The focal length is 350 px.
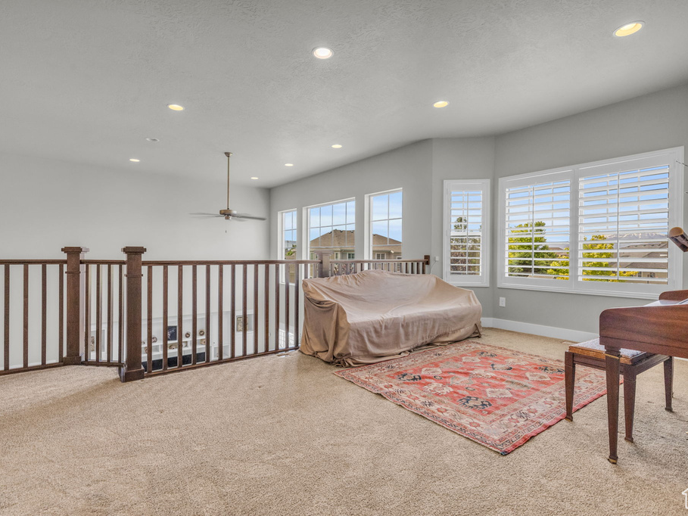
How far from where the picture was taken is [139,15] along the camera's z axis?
2329mm

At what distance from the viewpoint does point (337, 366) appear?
3.18 m

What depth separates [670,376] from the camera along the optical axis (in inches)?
89.1

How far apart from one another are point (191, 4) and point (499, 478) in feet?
10.5

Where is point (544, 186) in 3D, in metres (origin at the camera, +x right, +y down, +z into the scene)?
(2.46, -0.88, 4.47)

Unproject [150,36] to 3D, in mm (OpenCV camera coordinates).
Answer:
(-1439, -1646, 2560)

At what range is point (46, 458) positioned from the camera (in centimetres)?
165

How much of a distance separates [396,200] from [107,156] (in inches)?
187

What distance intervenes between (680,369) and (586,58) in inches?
109

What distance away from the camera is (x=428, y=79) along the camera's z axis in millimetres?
3297

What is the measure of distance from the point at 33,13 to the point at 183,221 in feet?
16.6

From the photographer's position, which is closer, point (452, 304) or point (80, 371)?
point (80, 371)

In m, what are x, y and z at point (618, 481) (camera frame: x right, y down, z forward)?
(1.21, 0.99, 1.61)

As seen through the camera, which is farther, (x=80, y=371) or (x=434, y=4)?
(x=80, y=371)

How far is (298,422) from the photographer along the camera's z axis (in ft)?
6.87

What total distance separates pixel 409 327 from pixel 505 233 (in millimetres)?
2167

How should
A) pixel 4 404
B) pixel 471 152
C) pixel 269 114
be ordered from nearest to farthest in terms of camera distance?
1. pixel 4 404
2. pixel 269 114
3. pixel 471 152

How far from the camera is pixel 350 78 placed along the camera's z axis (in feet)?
10.7

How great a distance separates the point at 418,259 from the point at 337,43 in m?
3.21

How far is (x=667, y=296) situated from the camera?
2.30 meters

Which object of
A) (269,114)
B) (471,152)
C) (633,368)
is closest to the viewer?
(633,368)

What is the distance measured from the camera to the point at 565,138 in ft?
14.1

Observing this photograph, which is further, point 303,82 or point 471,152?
point 471,152
